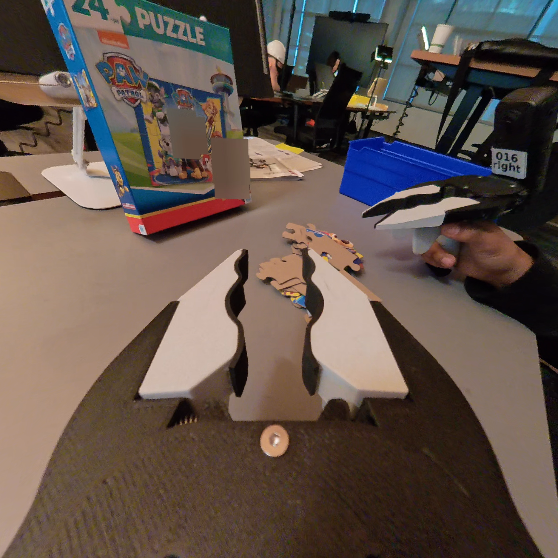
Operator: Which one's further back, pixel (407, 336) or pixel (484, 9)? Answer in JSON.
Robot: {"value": "pixel (484, 9)"}
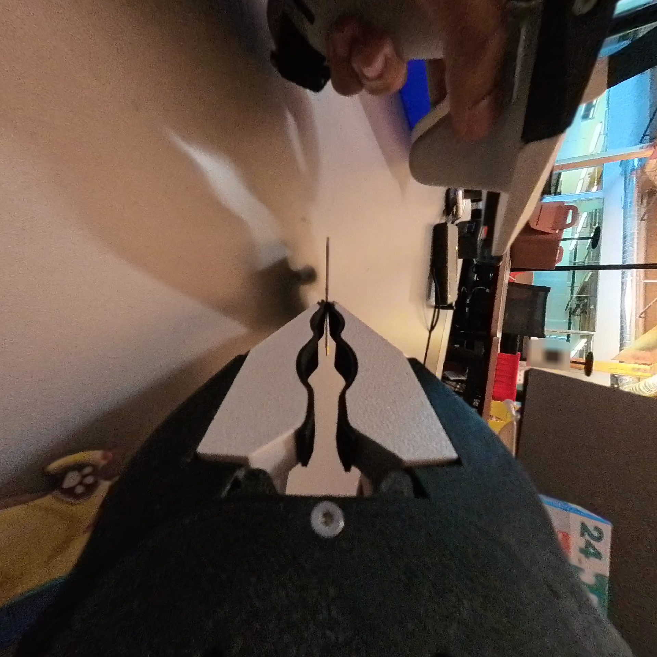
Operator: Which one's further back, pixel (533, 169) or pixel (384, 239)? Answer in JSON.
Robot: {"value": "pixel (384, 239)"}
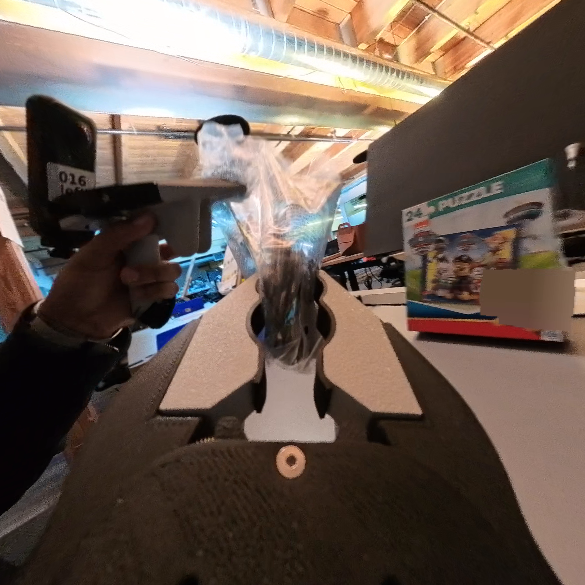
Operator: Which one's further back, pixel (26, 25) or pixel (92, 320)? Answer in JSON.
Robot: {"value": "pixel (26, 25)"}
